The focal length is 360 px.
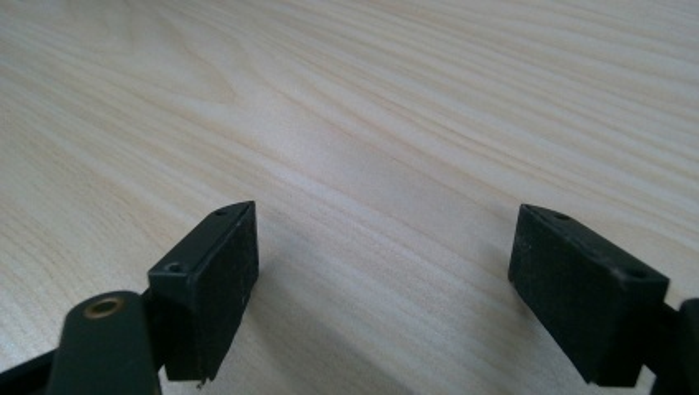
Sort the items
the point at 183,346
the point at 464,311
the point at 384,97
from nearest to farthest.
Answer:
the point at 183,346 → the point at 464,311 → the point at 384,97

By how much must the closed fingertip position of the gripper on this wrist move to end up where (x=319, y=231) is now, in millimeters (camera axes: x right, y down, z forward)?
(-18, 4, 0)

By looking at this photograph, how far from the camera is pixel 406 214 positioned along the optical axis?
0.380 feet

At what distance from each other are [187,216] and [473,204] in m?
0.093

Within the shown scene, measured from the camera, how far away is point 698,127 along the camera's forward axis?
0.437ft

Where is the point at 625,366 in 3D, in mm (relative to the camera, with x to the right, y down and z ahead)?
(49, 30, 62)

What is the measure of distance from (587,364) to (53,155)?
0.167 meters

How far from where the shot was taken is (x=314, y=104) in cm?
13.9

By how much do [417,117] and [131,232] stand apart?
0.347ft

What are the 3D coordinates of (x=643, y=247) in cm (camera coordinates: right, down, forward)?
(9.2, 1.6, 11.0)

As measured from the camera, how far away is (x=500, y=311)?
0.331 ft

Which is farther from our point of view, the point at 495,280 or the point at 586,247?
the point at 495,280

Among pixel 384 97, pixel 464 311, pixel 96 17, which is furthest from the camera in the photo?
pixel 96 17

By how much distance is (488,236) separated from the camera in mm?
112

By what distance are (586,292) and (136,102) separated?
0.511 ft

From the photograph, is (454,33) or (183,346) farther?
(454,33)

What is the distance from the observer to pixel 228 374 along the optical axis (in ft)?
0.304

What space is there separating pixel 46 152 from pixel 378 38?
0.445ft

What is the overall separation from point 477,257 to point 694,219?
7.4 centimetres

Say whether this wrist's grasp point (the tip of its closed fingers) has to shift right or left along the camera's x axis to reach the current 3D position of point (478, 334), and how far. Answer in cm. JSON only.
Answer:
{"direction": "right", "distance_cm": 2.7}

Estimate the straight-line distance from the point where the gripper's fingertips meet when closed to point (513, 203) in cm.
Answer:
4.6

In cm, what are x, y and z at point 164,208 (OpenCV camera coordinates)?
(-6.0, 0.4, 11.6)

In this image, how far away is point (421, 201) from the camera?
11.8 cm

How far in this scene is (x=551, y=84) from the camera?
5.70 inches

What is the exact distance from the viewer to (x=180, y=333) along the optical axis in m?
0.061

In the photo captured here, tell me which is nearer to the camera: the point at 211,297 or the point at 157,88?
the point at 211,297

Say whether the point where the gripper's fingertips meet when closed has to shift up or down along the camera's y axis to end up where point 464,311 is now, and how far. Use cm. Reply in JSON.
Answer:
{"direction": "down", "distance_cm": 2.6}
